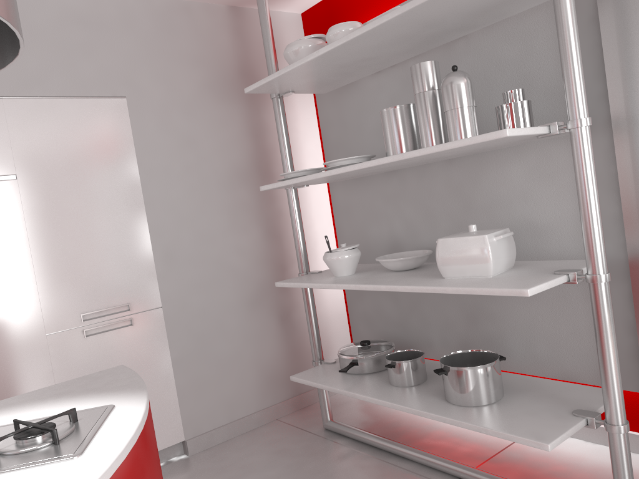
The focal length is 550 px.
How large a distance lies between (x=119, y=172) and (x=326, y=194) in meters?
1.42

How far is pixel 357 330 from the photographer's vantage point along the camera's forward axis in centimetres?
335

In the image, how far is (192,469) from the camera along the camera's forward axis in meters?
2.95

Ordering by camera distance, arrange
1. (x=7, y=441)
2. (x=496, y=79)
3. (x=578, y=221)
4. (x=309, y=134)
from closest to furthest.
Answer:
1. (x=7, y=441)
2. (x=578, y=221)
3. (x=496, y=79)
4. (x=309, y=134)

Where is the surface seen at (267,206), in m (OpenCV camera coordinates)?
(-0.33, -0.21, 3.54)

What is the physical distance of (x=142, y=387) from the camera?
1.46 metres

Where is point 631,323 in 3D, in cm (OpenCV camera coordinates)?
(118, 32, 208)

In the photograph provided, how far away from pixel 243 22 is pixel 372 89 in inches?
43.4

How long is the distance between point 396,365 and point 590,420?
2.77ft

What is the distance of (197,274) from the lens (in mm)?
3223

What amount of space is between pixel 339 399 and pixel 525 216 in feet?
6.24

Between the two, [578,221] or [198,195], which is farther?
[198,195]

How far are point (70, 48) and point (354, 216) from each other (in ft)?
5.75

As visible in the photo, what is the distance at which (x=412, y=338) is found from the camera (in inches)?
118

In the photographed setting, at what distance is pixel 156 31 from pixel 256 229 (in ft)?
4.20

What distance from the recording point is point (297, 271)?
12.0 ft

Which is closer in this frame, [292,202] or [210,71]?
[292,202]

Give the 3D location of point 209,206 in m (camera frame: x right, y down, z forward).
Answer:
(-0.65, -0.20, 3.29)

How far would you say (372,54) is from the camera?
248cm

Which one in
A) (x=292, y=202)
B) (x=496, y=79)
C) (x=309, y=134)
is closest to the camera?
(x=496, y=79)

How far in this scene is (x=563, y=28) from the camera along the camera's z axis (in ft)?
5.81

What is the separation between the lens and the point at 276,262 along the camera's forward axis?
11.7ft

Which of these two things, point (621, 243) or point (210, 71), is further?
point (210, 71)
